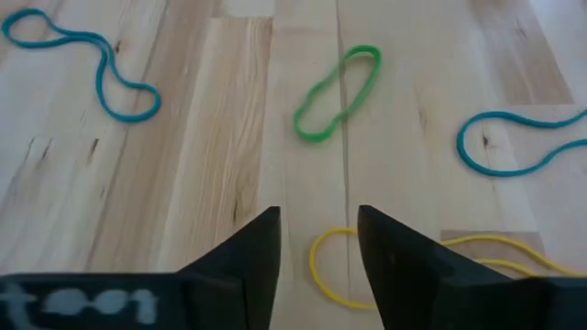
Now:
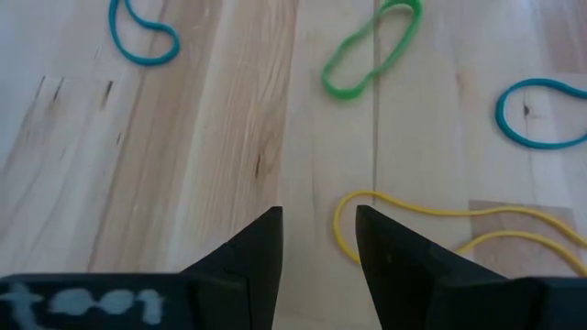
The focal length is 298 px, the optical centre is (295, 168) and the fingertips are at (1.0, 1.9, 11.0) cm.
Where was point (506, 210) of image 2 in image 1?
[477, 238]
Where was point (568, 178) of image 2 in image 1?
[531, 203]
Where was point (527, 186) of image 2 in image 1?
[493, 213]
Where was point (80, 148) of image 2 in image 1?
[66, 204]
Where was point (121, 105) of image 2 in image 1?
[106, 160]
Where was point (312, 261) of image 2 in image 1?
[290, 301]
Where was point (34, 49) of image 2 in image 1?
[26, 113]
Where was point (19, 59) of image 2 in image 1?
[12, 123]
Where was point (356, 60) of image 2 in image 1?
[324, 105]
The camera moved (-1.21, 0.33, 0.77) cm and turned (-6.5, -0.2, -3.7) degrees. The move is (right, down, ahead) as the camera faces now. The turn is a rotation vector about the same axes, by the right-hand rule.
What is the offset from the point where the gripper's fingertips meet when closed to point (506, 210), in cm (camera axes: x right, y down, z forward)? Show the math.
In image 1: (477, 238)
Lens distortion: small
With the camera's turn undone = (477, 238) rotated by (6.5, 0.2, 3.7) degrees = (471, 215)
Disparity in x = 471 - 506 = -35 px
Pixels from centre = 471 - 295 = 176 px
Depth = (focal length * move right - pixels from centre * move ahead) / disparity = (298 * (-1.21) - 176 * 0.77) / (-35) = (-360.58 - 135.52) / (-35) = -496.1 / (-35) = 14.2 cm
Right of the camera = (x - centre x) * depth / focal length = (506 - 295) * 14.2 / 298 = 10.1 cm
Down from the camera = (y - centre y) * depth / focal length = (210 - 168) * 14.2 / 298 = 2.0 cm
From the fingertips = (right, down, depth) - fingertips = (10.1, 2.0, 14.2) - (1.0, 1.9, 11.0) = (9.1, 0.1, 3.2) cm
Is that point where the fingertips would close? no
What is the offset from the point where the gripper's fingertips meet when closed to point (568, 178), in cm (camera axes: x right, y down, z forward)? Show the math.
In image 1: (531, 203)
Lens distortion: small
With the camera's turn undone = (531, 203) rotated by (6.5, 0.2, 3.7) degrees = (529, 184)
Disparity in x = 529 - 568 = -39 px
Pixels from centre = 529 - 295 = 234 px
Depth = (focal length * move right - pixels from centre * move ahead) / disparity = (298 * (-1.21) - 234 * 0.77) / (-39) = (-360.58 - 180.18) / (-39) = -540.76 / (-39) = 13.9 cm
Right of the camera ≈ 12.9 cm
Down from the camera ≈ 0.5 cm
From the fingertips = (right, down, depth) - fingertips = (12.9, 0.5, 13.9) - (1.0, 1.9, 11.0) = (11.9, -1.4, 2.9) cm
Is that point where the fingertips would close? no
